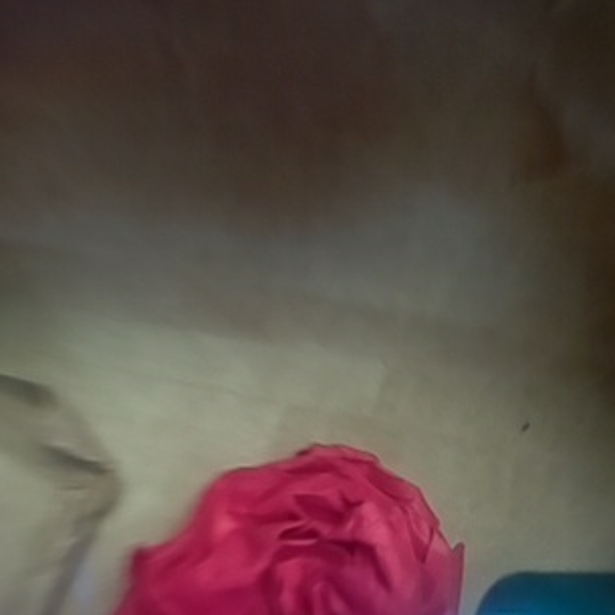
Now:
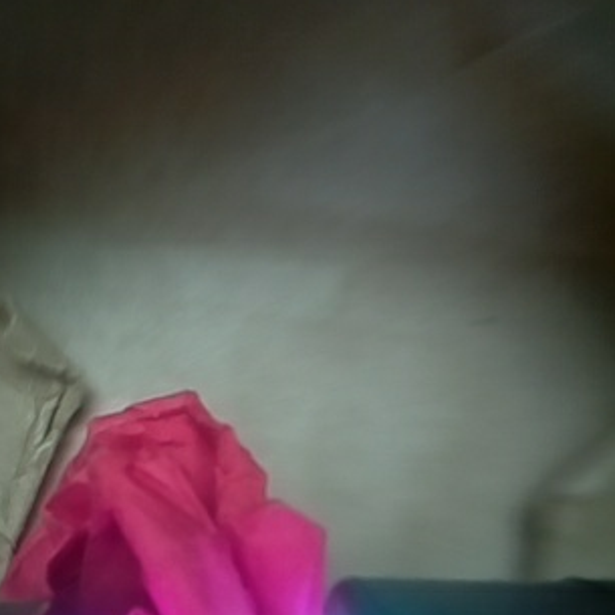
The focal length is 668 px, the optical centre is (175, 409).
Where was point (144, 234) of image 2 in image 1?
[182, 318]
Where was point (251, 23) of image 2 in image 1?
[324, 115]
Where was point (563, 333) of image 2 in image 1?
[602, 442]
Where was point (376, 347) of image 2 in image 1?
[416, 448]
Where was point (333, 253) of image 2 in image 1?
[376, 349]
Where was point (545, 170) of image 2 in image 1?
[597, 280]
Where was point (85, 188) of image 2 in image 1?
[125, 266]
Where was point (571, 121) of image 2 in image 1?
out of view
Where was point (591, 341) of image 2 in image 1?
out of view
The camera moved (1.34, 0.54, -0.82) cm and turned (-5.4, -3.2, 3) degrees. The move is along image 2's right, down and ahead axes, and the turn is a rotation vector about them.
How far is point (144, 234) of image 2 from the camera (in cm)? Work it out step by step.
In image 1: (182, 318)
Lens distortion: small
Without the rotation = (182, 318) rotated by (5.4, 3.2, -3) degrees = (213, 251)
Parallax in x = 213 − 144 = 69 px
Pixels from centre = 213 − 175 = 38 px
Depth = (focal length × move right − pixels from centre × move ahead) ÷ parallax = (668 × 1.34 − 38 × (-0.82)) ÷ 69 = (895.12 − (-31.16)) ÷ 69 = 926.28 ÷ 69 = 13.4 cm
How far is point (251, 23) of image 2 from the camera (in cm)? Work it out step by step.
In image 1: (324, 115)
Lens distortion: too large to triangulate
Depth by eye ≈ 10.1 cm
